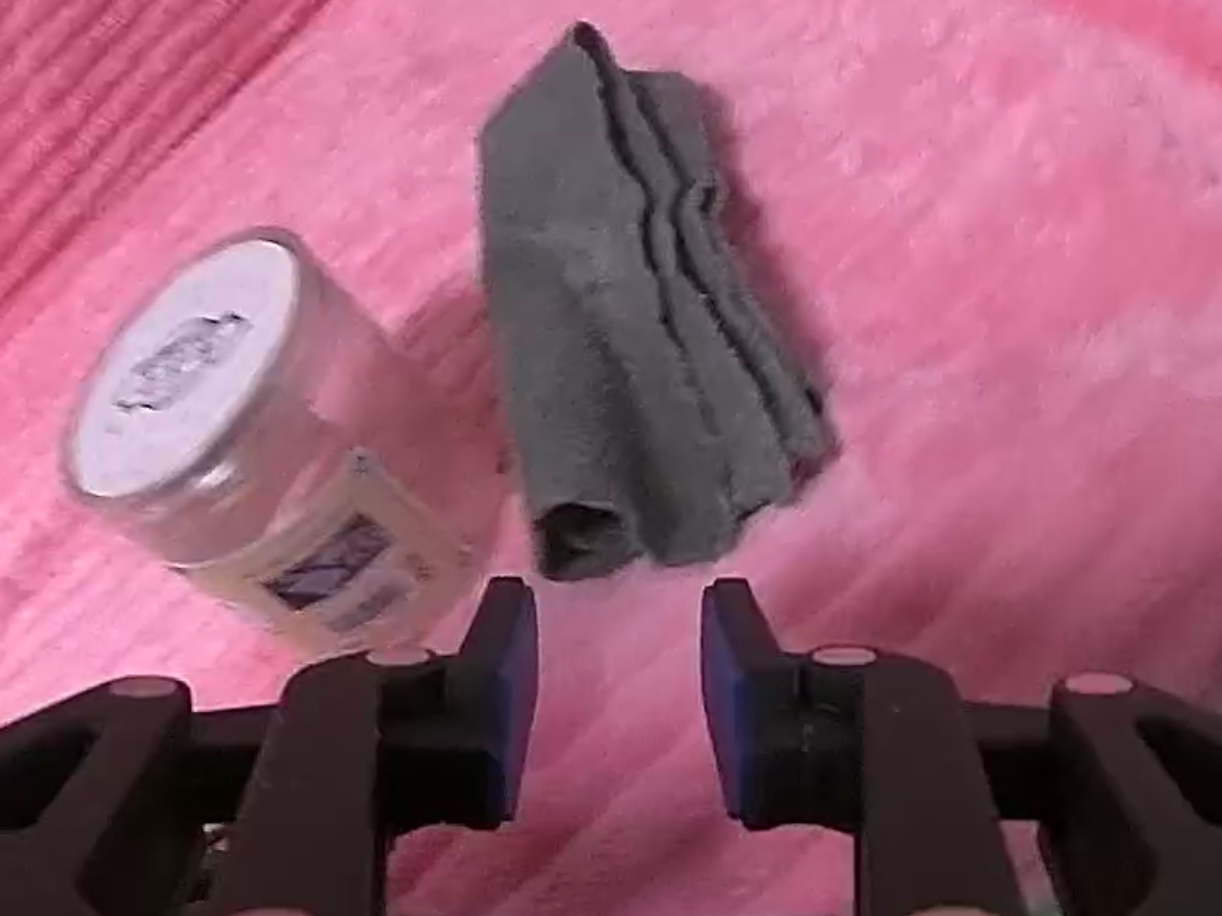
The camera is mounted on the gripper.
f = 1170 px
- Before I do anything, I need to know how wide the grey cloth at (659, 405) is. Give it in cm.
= 6.8
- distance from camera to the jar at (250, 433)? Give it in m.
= 0.253
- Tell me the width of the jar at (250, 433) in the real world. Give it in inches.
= 3.0
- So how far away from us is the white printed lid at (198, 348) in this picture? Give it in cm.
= 27.3
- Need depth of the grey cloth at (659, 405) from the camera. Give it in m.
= 0.269
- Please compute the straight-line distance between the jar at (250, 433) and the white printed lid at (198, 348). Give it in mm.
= 34
